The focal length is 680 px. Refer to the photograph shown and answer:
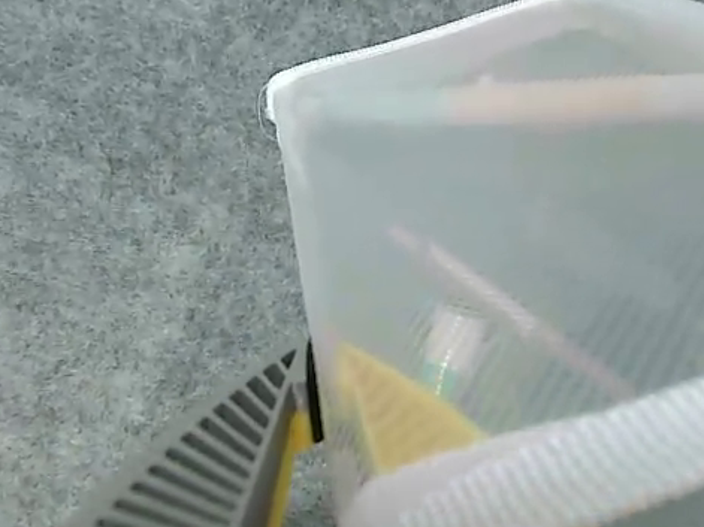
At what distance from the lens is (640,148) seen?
19.5 cm

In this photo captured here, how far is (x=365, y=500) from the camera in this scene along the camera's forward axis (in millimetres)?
70

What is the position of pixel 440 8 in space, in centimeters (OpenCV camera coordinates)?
(3.1, -8.9, 23.5)

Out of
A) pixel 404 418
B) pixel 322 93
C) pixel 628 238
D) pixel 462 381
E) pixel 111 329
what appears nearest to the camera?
pixel 404 418

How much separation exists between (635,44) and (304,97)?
4.14 inches

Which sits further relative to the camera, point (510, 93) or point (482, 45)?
point (482, 45)

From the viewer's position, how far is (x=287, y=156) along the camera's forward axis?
230 millimetres

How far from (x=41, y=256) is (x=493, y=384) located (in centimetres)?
16.7

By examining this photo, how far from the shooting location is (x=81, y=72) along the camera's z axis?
0.23 m

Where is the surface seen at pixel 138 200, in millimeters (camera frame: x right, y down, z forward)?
(-76, -22, 243)

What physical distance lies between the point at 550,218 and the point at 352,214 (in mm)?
58

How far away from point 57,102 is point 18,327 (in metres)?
0.08

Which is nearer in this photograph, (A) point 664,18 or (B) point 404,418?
(B) point 404,418

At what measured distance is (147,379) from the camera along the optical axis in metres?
0.26

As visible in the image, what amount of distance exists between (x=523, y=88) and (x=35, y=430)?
0.692 feet

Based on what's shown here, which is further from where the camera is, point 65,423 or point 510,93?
point 65,423

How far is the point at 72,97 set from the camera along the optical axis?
0.774 feet

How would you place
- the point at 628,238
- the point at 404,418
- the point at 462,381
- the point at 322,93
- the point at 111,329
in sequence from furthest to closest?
the point at 111,329
the point at 322,93
the point at 628,238
the point at 462,381
the point at 404,418

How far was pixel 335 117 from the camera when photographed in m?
0.21

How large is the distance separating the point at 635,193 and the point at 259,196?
12.5cm

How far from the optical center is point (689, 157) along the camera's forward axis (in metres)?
0.19

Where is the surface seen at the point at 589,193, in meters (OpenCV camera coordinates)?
(0.069, -0.020, 0.196)

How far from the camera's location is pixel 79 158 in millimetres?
240
